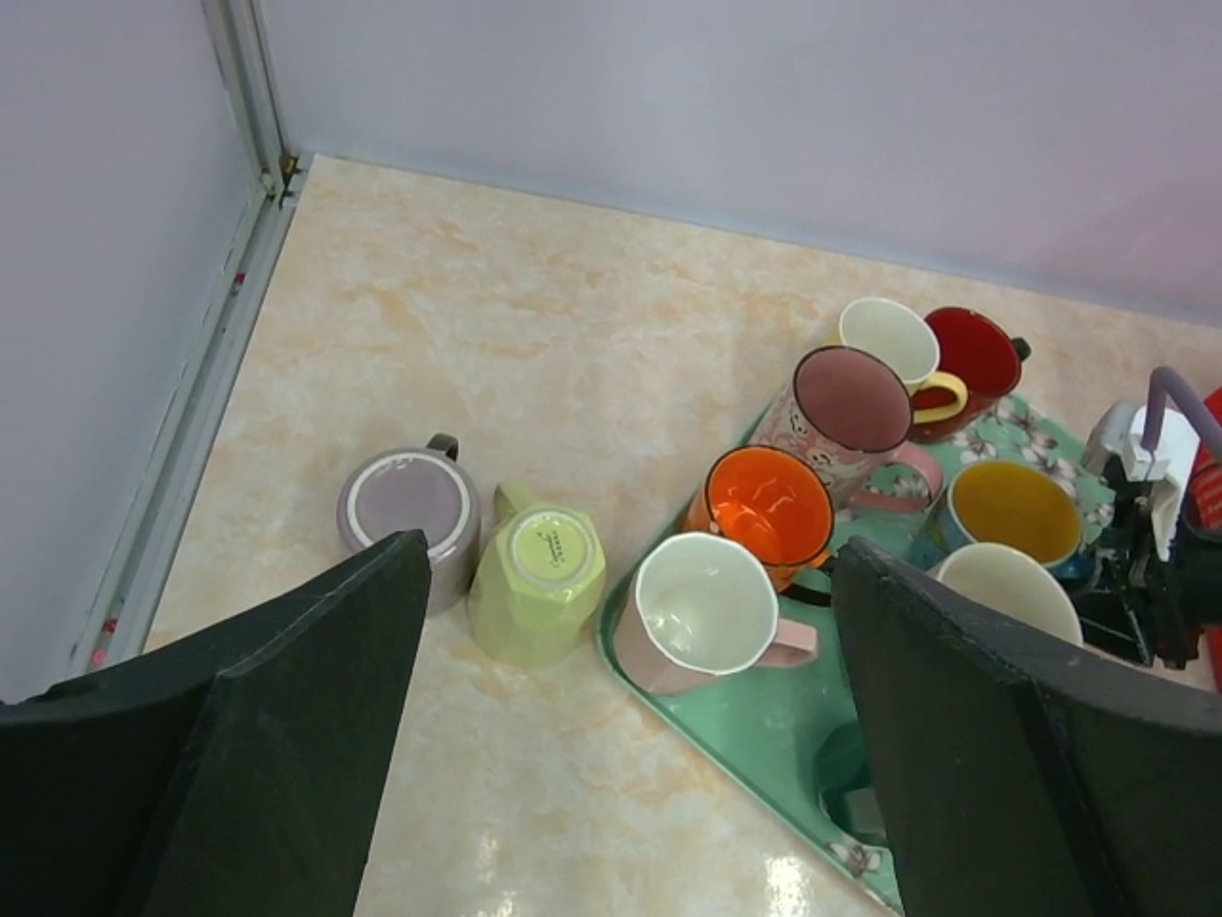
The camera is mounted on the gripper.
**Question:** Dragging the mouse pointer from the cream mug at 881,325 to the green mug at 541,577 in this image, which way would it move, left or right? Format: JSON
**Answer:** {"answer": "left"}

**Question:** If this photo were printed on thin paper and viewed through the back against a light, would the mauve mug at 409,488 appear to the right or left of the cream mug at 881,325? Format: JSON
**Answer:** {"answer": "right"}

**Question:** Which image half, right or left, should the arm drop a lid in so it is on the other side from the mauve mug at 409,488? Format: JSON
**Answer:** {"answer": "right"}

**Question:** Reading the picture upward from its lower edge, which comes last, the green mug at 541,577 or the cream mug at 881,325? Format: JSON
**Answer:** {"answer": "the cream mug"}

